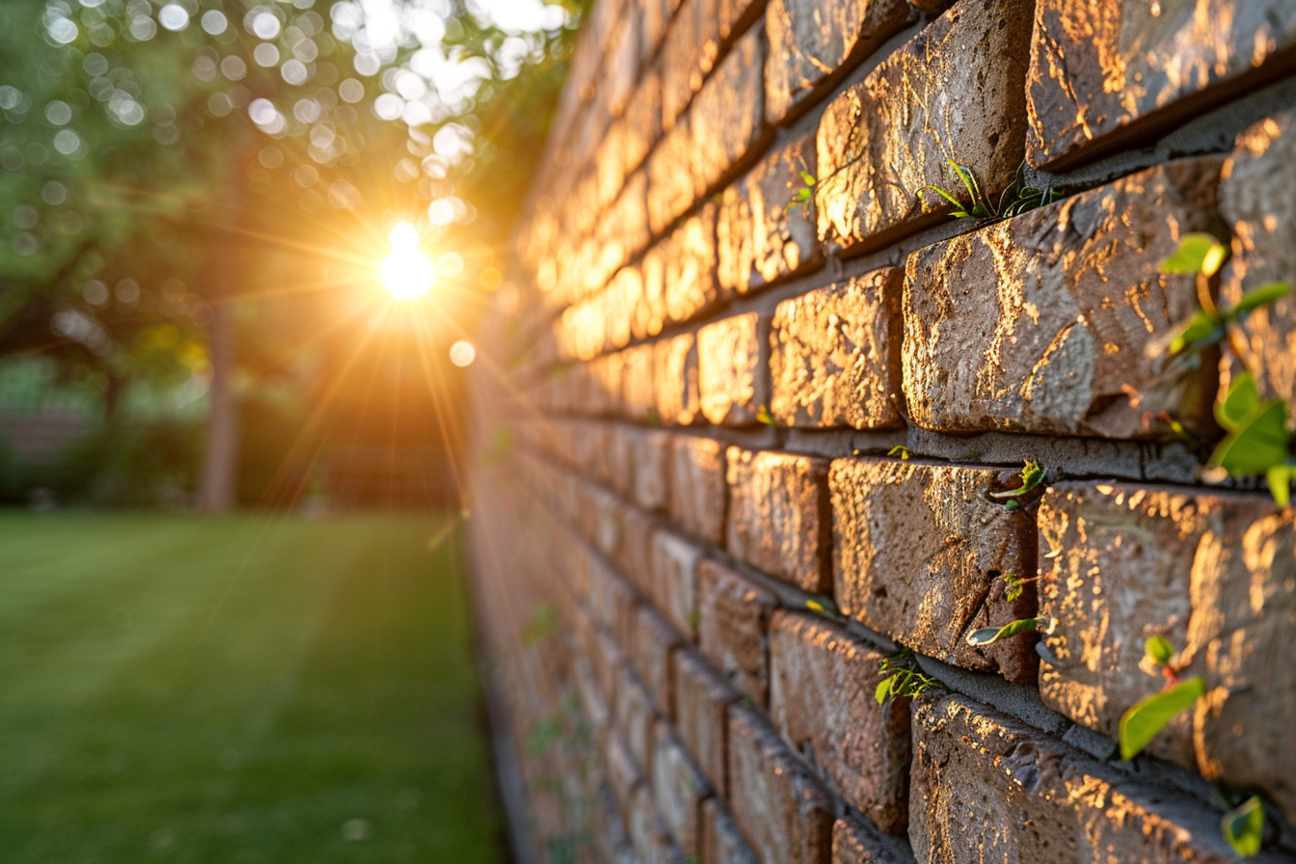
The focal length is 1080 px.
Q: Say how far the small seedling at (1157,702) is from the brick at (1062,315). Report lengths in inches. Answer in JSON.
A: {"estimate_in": 6.4}
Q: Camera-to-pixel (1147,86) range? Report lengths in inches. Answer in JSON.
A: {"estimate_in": 16.4}
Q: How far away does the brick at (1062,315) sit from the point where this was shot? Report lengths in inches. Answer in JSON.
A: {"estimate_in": 18.0}
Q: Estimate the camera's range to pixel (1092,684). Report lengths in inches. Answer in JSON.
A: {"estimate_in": 17.6}
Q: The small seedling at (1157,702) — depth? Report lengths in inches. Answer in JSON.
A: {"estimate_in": 15.3}
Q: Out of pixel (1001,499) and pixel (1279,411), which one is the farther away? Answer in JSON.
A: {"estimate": "pixel (1001,499)"}
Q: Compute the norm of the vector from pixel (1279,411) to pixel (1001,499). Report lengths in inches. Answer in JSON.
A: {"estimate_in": 6.3}
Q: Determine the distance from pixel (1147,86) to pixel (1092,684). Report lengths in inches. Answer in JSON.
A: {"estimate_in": 9.5}
